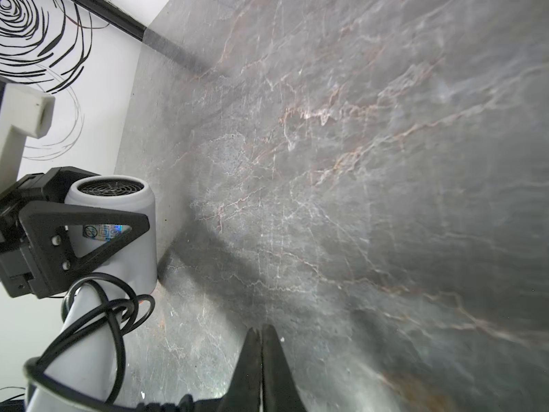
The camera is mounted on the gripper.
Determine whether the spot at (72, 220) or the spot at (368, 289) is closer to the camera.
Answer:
The spot at (368, 289) is nearer.
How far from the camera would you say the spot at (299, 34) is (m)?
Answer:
Its depth is about 0.157 meters.
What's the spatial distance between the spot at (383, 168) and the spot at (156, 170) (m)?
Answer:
Just about 0.318 meters.
